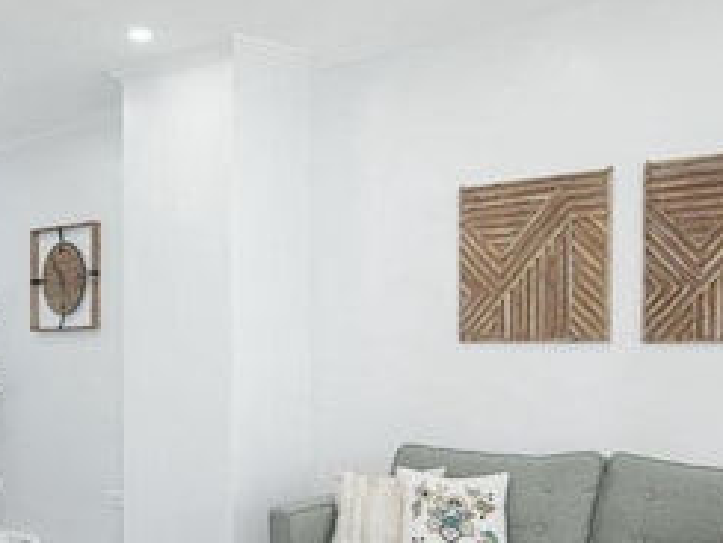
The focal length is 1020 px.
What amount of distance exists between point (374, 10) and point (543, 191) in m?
1.07

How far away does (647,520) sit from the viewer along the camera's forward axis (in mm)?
3775

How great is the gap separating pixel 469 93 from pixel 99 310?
2.75m

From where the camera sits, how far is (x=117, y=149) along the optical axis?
6.17 m

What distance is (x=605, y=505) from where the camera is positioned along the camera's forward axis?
3.92 meters

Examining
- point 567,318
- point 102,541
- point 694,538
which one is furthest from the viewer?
point 102,541

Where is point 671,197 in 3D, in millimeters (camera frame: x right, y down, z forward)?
(1143, -272, 4075)

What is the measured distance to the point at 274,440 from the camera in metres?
4.85

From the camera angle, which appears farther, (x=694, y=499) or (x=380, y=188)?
(x=380, y=188)

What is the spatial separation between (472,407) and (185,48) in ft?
7.04

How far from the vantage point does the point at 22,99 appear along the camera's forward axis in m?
5.78

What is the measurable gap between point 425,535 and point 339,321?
4.42ft

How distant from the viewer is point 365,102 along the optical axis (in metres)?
4.98

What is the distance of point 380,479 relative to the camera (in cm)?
423

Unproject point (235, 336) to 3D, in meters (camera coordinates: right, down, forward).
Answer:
(-0.59, 0.30, 4.69)

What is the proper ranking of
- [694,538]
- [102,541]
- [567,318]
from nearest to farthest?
[694,538]
[567,318]
[102,541]

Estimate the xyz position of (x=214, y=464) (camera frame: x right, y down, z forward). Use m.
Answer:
(-0.69, 0.90, 4.70)

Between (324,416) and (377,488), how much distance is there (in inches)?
36.0

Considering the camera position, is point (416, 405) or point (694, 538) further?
point (416, 405)

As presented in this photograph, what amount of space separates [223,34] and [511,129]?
4.47ft

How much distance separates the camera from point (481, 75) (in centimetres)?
463

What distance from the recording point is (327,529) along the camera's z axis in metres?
4.17
